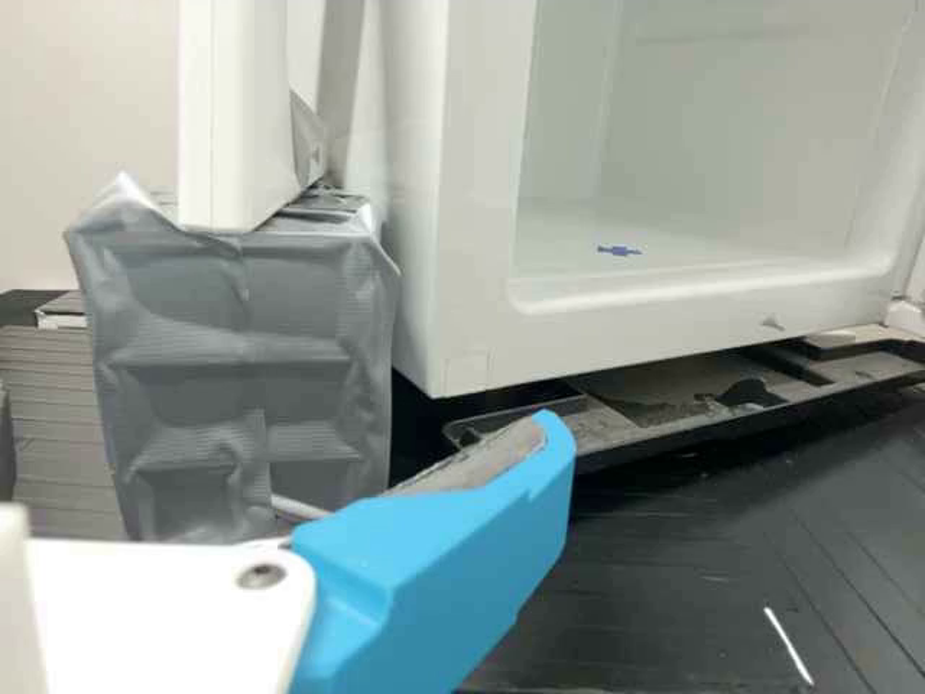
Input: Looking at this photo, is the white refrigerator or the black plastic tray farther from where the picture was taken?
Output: the white refrigerator
